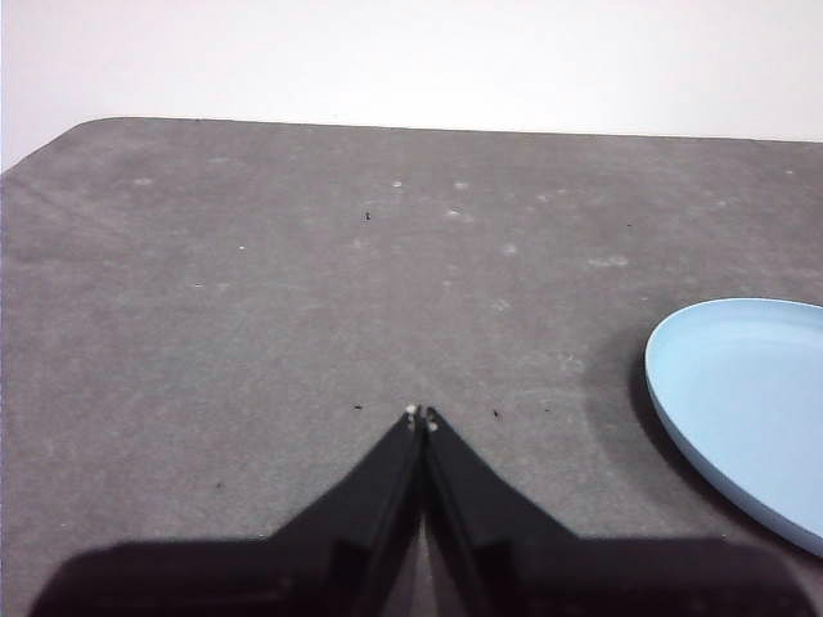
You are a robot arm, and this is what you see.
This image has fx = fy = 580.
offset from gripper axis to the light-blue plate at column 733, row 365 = right by 18.6cm, down by 8.2cm
